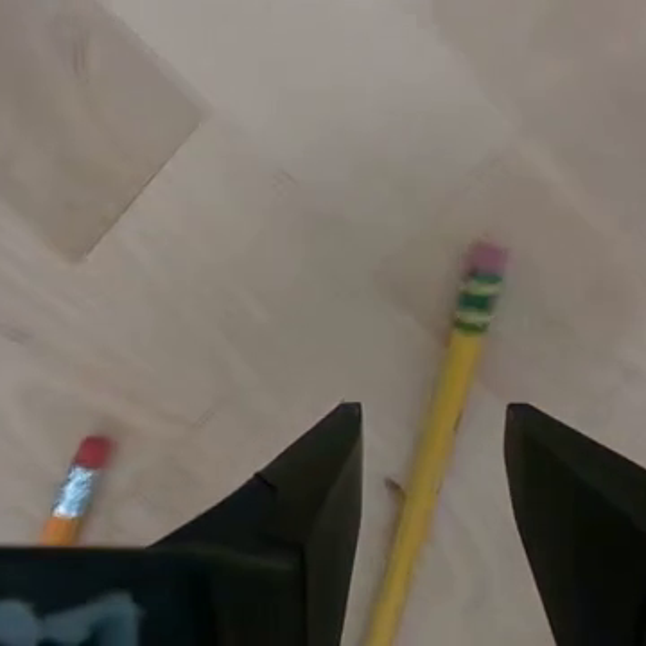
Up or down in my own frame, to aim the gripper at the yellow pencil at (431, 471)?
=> down
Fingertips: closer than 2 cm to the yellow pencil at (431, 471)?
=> no
